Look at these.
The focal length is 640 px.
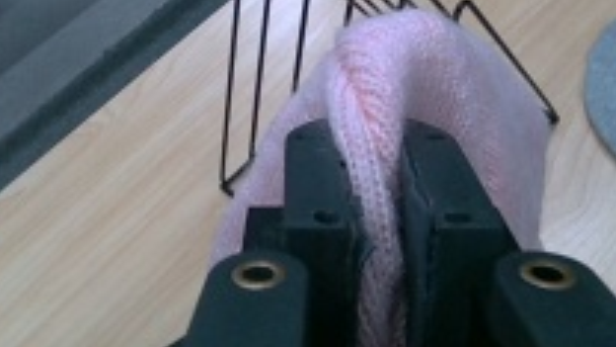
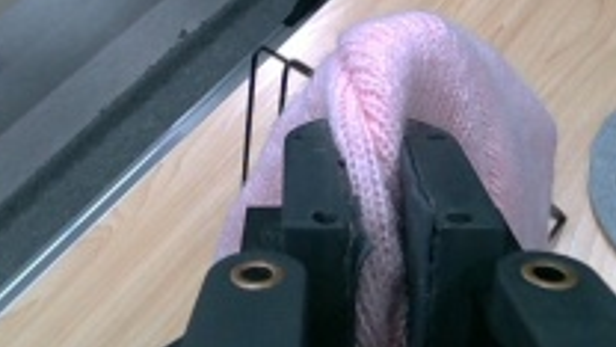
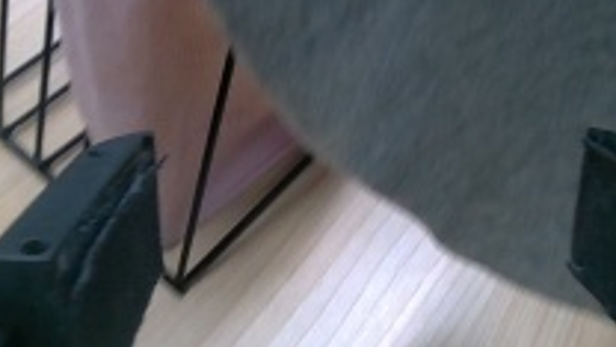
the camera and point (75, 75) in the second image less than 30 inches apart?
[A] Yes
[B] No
[B]
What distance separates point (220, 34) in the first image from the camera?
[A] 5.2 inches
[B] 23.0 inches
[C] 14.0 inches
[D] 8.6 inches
[B]
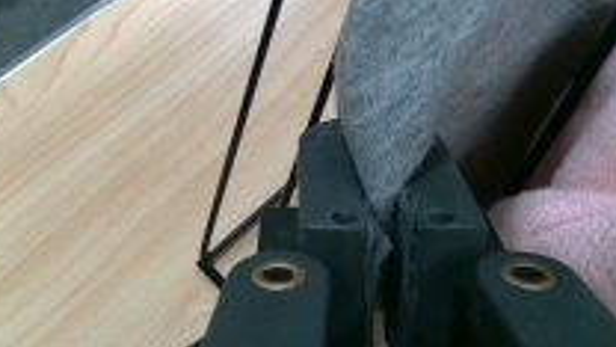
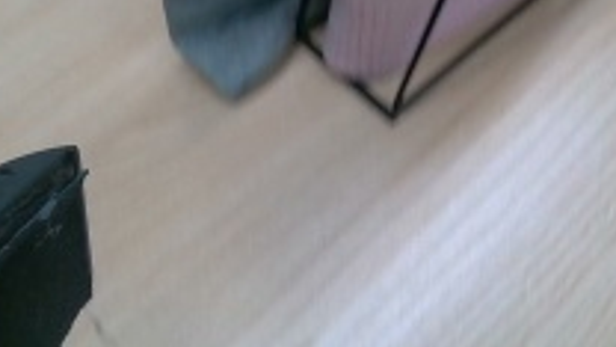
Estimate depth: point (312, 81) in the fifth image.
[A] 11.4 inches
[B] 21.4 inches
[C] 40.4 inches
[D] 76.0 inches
[A]
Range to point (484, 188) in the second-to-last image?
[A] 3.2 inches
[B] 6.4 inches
[B]
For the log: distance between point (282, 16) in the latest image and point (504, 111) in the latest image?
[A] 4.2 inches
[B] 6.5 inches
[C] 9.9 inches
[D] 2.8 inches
[A]
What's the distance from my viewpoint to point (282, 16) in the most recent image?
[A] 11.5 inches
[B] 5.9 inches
[A]
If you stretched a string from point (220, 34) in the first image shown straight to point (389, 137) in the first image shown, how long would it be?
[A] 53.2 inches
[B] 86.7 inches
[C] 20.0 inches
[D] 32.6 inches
[C]
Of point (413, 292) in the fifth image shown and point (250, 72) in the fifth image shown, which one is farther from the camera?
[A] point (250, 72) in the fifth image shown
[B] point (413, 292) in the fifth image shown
[A]
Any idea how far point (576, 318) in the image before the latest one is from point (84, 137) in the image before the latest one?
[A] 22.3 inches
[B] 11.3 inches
[B]
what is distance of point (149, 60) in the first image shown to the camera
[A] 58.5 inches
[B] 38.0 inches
[A]
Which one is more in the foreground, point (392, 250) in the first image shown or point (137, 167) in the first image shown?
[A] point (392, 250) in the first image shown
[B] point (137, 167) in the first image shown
[A]
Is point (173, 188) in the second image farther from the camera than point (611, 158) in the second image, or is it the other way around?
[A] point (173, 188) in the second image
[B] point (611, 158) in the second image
[A]
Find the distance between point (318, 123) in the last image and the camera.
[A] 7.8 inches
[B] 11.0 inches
[B]
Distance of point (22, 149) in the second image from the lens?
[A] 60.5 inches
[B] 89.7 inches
[A]
